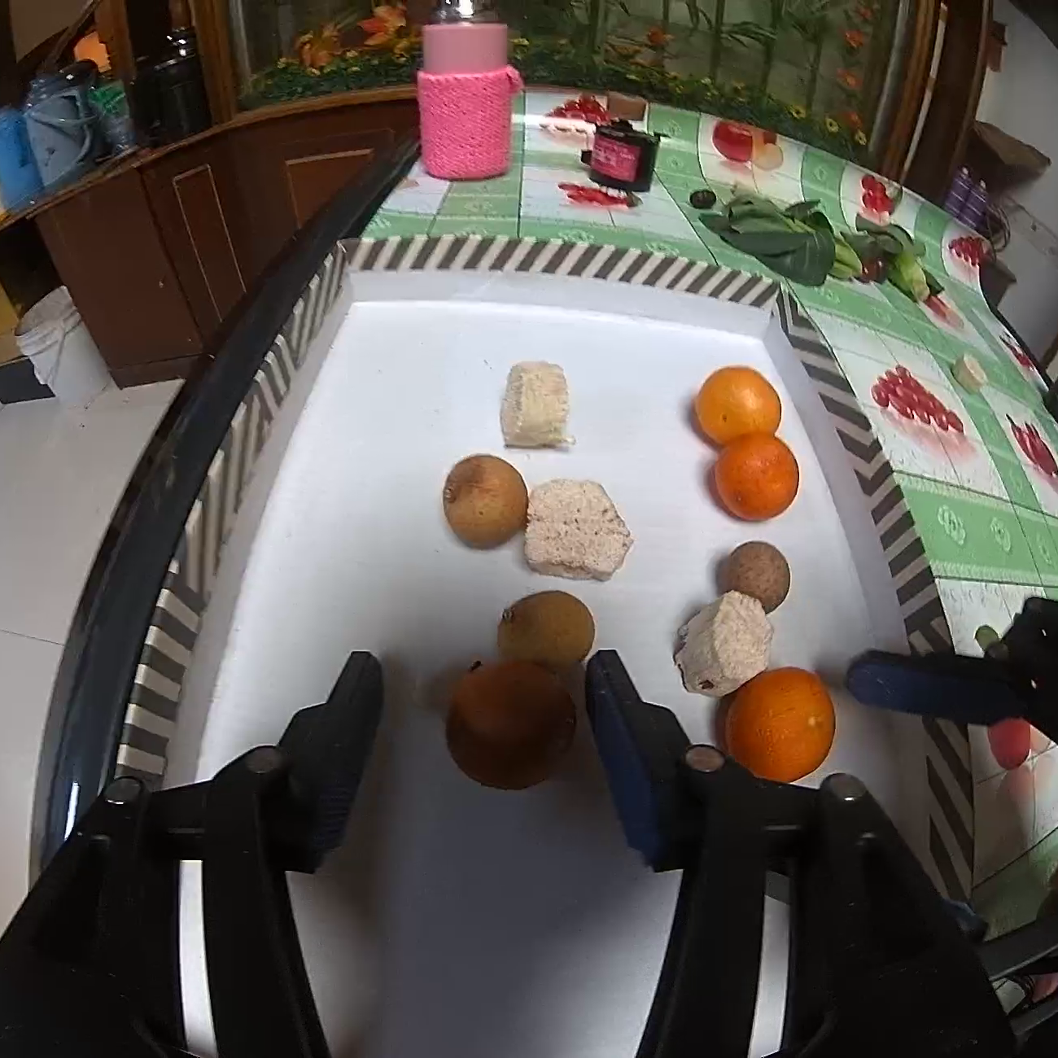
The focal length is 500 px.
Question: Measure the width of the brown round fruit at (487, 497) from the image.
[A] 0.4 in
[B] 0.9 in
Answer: B

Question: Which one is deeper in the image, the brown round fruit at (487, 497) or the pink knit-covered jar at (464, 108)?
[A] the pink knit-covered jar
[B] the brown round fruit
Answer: A

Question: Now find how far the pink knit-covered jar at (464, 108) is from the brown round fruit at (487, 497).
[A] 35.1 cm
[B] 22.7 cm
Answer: A

